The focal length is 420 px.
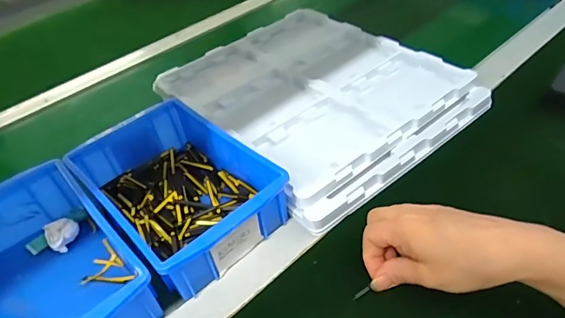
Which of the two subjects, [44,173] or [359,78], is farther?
[359,78]

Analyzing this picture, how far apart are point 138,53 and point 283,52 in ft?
0.86

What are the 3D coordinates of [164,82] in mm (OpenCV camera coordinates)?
(-160, -104, 586)

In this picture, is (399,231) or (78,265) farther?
(78,265)

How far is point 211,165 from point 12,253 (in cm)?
21.2

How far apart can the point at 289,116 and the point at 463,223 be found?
10.05 inches

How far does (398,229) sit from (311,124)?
8.08 inches

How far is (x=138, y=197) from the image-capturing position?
17.36 inches

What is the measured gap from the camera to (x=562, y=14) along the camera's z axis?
0.73 meters

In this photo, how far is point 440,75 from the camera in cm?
53.8

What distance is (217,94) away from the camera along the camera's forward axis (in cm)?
55.5

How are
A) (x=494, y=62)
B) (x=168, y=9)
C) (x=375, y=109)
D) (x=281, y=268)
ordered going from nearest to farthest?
1. (x=281, y=268)
2. (x=375, y=109)
3. (x=494, y=62)
4. (x=168, y=9)

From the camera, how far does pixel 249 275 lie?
37.4 centimetres

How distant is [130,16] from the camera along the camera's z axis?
2.669 feet

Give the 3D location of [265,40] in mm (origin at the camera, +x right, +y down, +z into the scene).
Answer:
(-25, -183, 661)

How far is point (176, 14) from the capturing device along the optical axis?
0.84 metres

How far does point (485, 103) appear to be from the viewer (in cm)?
51.3

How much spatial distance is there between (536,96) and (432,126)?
0.14 metres

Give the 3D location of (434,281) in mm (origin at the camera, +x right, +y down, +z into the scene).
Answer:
(110, 88, 299)

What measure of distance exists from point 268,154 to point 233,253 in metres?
0.12

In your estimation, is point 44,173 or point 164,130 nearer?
point 44,173

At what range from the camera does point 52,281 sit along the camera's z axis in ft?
1.31

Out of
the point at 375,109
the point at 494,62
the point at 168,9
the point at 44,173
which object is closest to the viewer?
the point at 44,173
